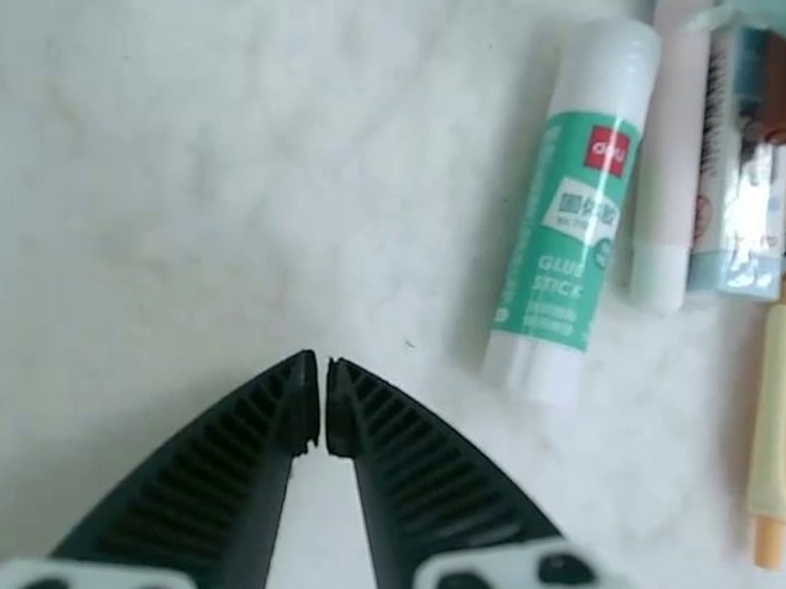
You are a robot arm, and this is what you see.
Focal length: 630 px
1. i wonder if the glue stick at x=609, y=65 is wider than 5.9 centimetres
Nope.
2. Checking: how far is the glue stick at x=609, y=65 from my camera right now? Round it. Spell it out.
Seventeen centimetres.
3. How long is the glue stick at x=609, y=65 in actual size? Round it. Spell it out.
Eleven centimetres.
